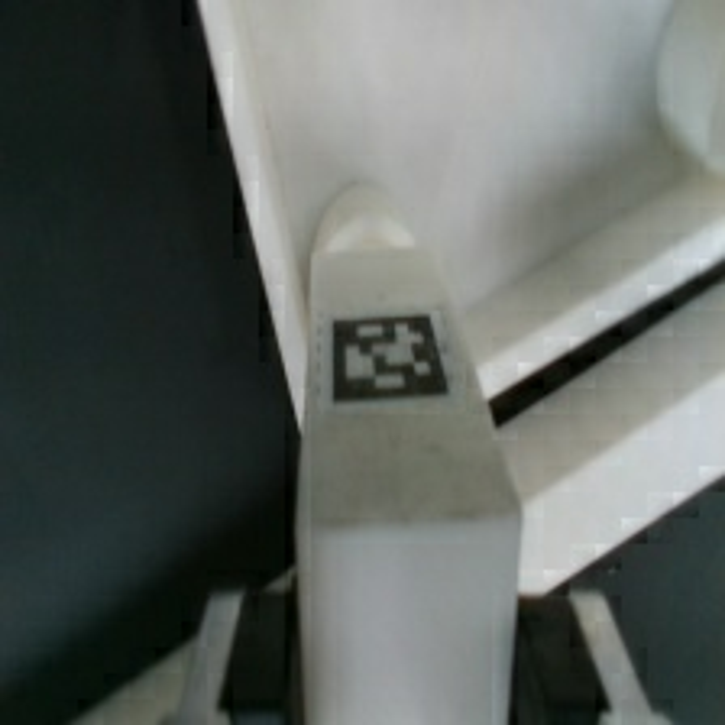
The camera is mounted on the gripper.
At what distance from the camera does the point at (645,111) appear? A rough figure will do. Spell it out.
Seventeen centimetres
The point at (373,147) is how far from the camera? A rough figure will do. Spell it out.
Sixteen centimetres
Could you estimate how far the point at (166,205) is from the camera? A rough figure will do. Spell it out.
Sixteen centimetres
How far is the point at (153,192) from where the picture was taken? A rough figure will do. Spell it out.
Sixteen centimetres
